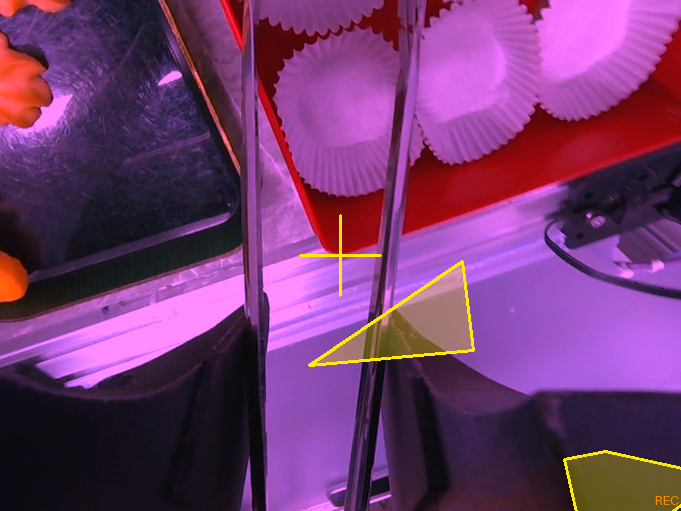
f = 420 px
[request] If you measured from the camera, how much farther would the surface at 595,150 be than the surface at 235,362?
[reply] About 0.11 m further away.
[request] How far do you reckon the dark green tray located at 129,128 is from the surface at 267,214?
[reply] Estimated: 0.09 m.
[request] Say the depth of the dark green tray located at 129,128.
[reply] About 0.20 m.
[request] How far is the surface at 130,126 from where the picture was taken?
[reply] Looks like 0.20 m.
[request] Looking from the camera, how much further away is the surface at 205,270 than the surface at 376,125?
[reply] The surface at 205,270 is farther by 0.06 m.
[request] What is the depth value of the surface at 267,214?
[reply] About 0.26 m.
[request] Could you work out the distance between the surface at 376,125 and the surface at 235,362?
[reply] Close to 0.16 m.
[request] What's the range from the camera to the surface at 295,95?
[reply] Approximately 0.19 m.
